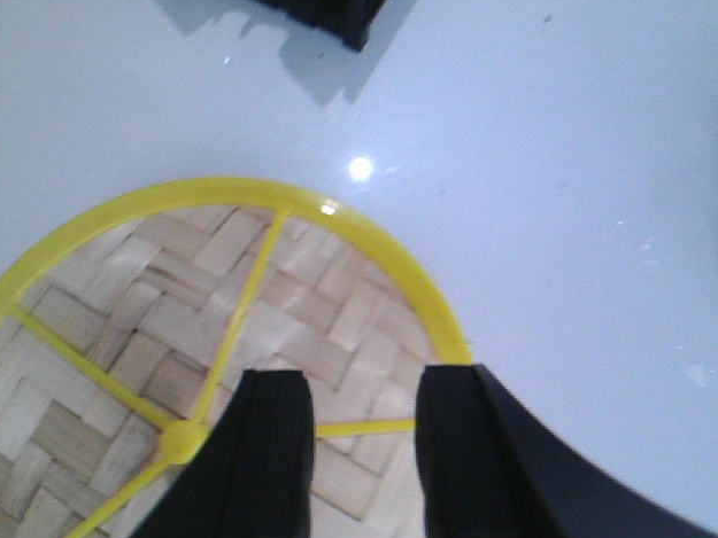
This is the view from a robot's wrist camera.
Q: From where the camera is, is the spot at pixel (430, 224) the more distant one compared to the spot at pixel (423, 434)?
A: yes
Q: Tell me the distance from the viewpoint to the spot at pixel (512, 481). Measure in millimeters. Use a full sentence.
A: The distance between the lens and the spot at pixel (512, 481) is 83 mm.
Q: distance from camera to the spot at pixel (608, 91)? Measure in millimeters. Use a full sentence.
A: The estimated depth of the spot at pixel (608, 91) from the camera is 424 mm.
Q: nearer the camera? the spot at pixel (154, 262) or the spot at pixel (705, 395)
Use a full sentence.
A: Between the spot at pixel (154, 262) and the spot at pixel (705, 395), the one closer to the camera is the spot at pixel (154, 262).
